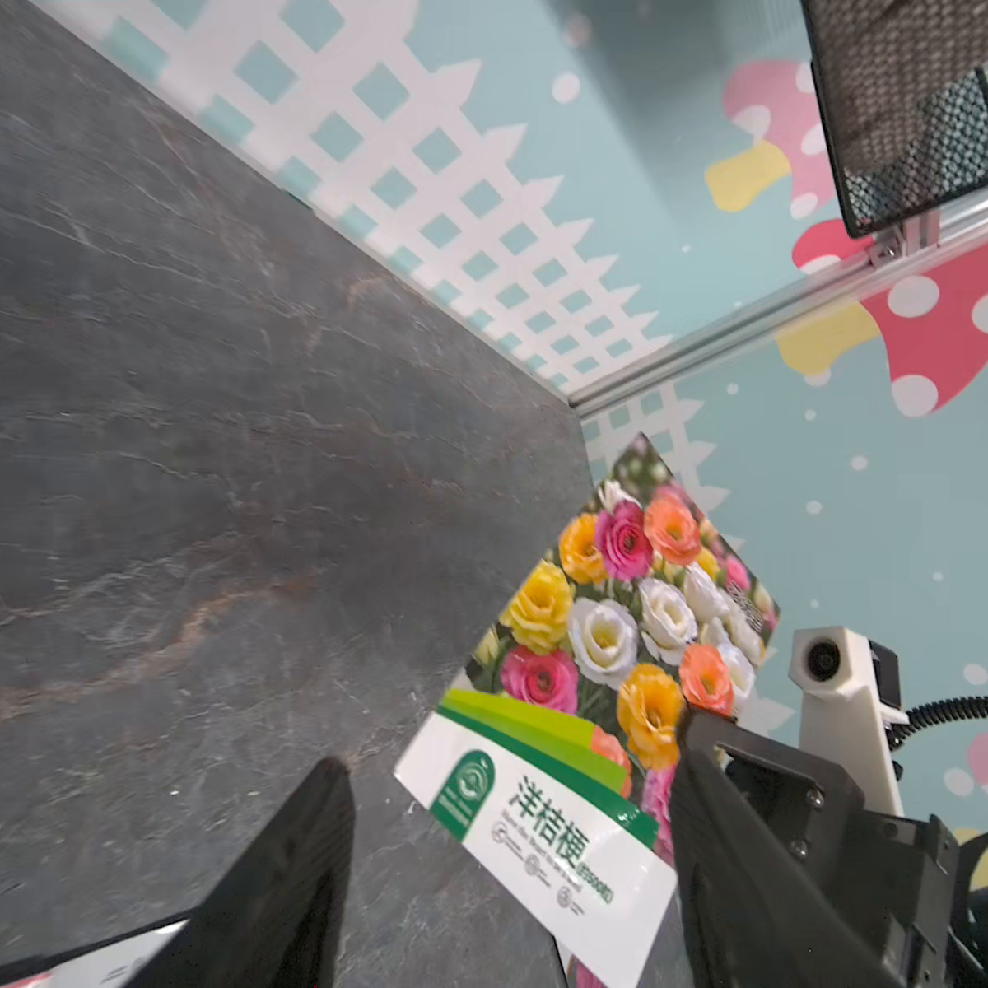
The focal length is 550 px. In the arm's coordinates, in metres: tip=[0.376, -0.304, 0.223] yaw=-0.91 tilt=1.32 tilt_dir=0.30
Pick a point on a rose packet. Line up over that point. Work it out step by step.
Rose packet: pixel (636, 626)
Spot straight below the gripper: (19, 869)
Offset right in the picture ≈ 0.137 m
Offset up in the picture ≈ 0.086 m
Picture right, in the arm's axes = (cos(yaw), sin(yaw)) = (cos(-0.91), sin(-0.91)) = (0.614, -0.790)
Picture up, in the arm's axes = (-sin(yaw), cos(yaw)) = (0.790, 0.614)
Move = offset right × picture right + offset up × picture up = 0.137 × (0.614, -0.790) + 0.086 × (0.790, 0.614) = (0.152, -0.055) m
Goal = tip + move = (0.376, -0.304) + (0.152, -0.055) = (0.528, -0.359) m
Distance to move = √(0.152² + (-0.055)²) = 0.162 m
Lined up already (within 0.02 m)? 0.162 ≥ 0.02, so no
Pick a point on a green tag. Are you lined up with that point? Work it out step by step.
Green tag: pixel (471, 780)
Spot straight below the gripper: (19, 869)
Offset right in the picture ≈ 0.085 m
Offset up in the picture ≈ 0.025 m
Picture right, in the arm's axes = (cos(yaw), sin(yaw)) = (cos(-0.91), sin(-0.91)) = (0.614, -0.790)
Picture up, in the arm's axes = (-sin(yaw), cos(yaw)) = (0.790, 0.614)
Move = offset right × picture right + offset up × picture up = 0.085 × (0.614, -0.790) + 0.025 × (0.790, 0.614) = (0.072, -0.052) m
Goal = tip + move = (0.376, -0.304) + (0.072, -0.052) = (0.448, -0.356) m
Distance to move = √(0.072² + (-0.052)²) = 0.089 m
Lined up (within 0.02 m)? 0.089 ≥ 0.02, so no
